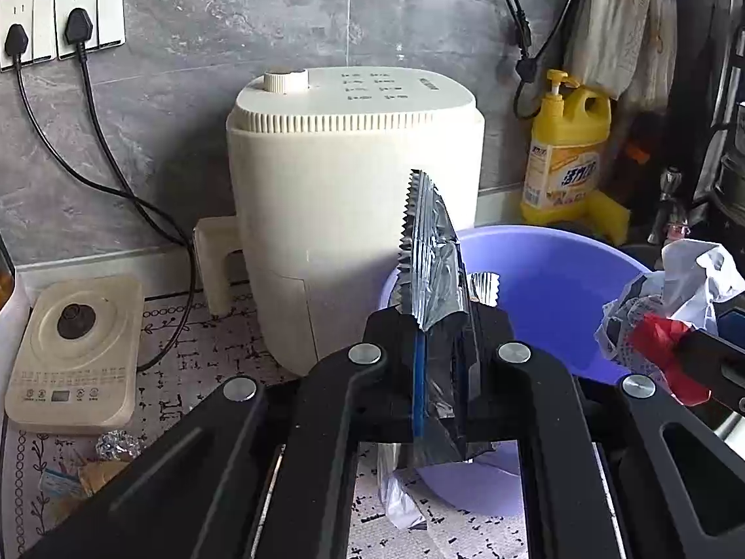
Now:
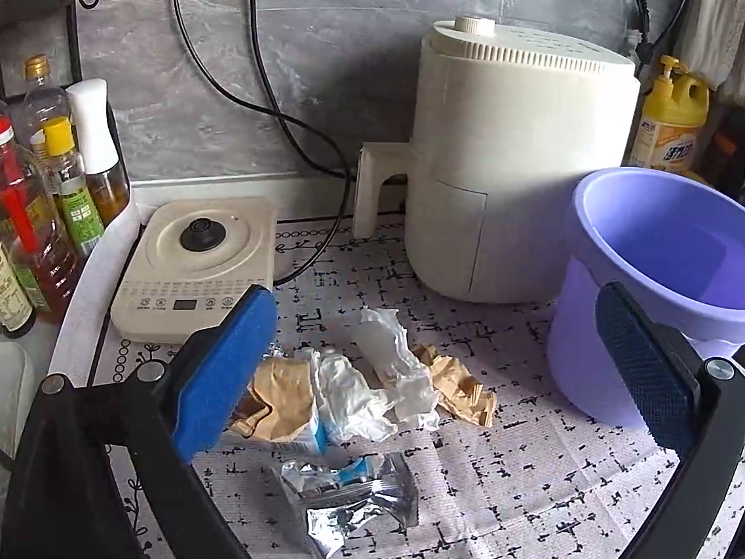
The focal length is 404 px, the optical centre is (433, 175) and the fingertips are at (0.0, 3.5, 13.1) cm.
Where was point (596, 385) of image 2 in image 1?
[461, 472]
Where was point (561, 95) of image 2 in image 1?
[371, 161]
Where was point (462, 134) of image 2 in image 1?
[266, 217]
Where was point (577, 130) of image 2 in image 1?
[397, 197]
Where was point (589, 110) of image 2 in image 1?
[404, 171]
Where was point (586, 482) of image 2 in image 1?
out of view
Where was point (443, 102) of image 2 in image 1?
[240, 181]
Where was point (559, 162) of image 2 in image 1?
[380, 236]
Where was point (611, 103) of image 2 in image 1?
[443, 156]
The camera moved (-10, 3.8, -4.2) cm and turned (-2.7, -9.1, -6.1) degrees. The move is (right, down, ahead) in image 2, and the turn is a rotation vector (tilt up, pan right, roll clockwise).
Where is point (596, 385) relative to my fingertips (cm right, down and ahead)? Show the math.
In image 1: (461, 472)
Lens distortion: too large to triangulate
Estimated depth ~ 25.9 cm
Right of the camera ~ 12.4 cm
Down from the camera ~ 16.0 cm
From the fingertips = (right, down, depth) - fingertips = (12.4, 16.0, 25.9) - (0.0, 3.5, 13.1) = (12.4, 12.5, 12.8) cm
Would the fingertips close on that exact spot? no
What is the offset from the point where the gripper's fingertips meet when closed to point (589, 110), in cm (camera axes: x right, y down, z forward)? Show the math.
In image 1: (404, 171)
Lens distortion: too large to triangulate
Estimated depth ~ 30.6 cm
Right of the camera ~ 12.6 cm
Down from the camera ~ -5.2 cm
From the fingertips = (right, down, depth) - fingertips = (12.6, -5.2, 30.6) - (0.0, 3.5, 13.1) = (12.6, -8.7, 17.5) cm
Would the fingertips close on that exact spot? no
